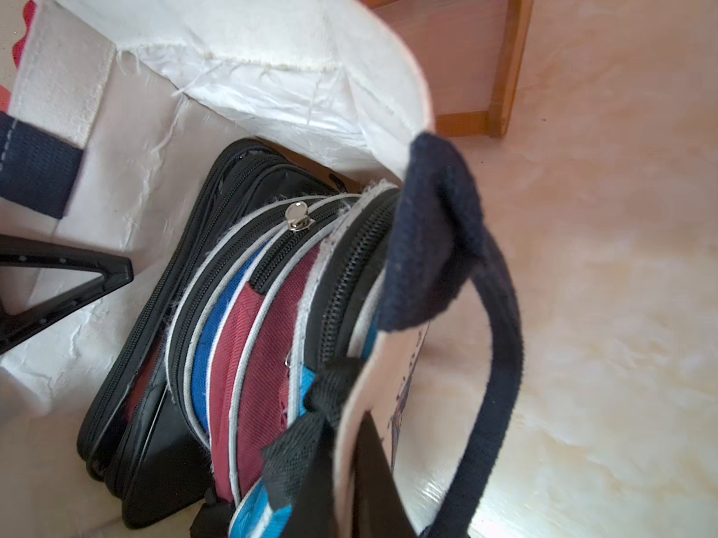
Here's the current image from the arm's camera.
- I'd like the distance from the camera to the surface at (18, 220). (Unit: cm)
- 14.2 cm.
- In this image, which is closer: the surface at (188, 323) or the surface at (293, 57)?
- The surface at (293, 57).
- Could you estimate how far the surface at (587, 327) is from the camera in cm?
- 23.9 cm.
- Can you tell how far the surface at (251, 73) is from the camera in cm?
- 12.0 cm.
- How much distance separates the camera from the surface at (93, 427) in cm?
- 21.0 cm.
- What's the camera's distance to the surface at (37, 224) in cm?
- 14.8 cm.
